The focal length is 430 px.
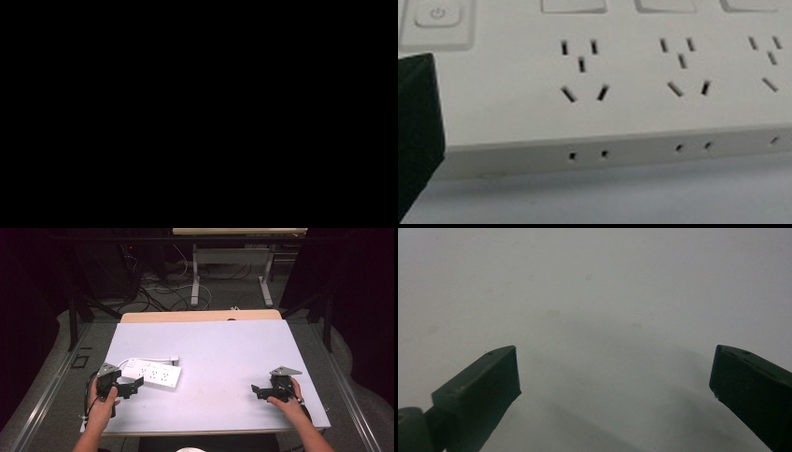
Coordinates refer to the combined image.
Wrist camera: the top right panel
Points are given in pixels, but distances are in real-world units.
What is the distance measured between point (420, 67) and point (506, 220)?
9.9 cm

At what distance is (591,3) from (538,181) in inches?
3.24

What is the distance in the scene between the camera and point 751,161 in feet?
0.63

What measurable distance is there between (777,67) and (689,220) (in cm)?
7.9

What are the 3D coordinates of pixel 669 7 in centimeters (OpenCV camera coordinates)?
(3.6, -5.0, 19.9)

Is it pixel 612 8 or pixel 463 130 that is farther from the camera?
pixel 612 8

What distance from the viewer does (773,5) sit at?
0.21 meters

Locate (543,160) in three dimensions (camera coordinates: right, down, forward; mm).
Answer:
(-20, 18, 169)

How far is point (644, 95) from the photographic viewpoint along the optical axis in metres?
0.17

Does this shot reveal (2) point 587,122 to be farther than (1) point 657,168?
No

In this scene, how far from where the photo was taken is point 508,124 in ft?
0.53

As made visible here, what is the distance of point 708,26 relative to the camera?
0.20 metres

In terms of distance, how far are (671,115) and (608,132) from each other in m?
0.03

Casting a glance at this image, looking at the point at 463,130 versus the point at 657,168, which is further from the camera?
the point at 657,168

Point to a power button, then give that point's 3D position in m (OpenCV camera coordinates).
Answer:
[436,14], at (-0.066, -0.041, 0.178)

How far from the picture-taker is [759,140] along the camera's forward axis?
0.18 m

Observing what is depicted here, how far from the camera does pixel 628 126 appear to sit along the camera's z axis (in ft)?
0.54

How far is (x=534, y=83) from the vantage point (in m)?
0.17
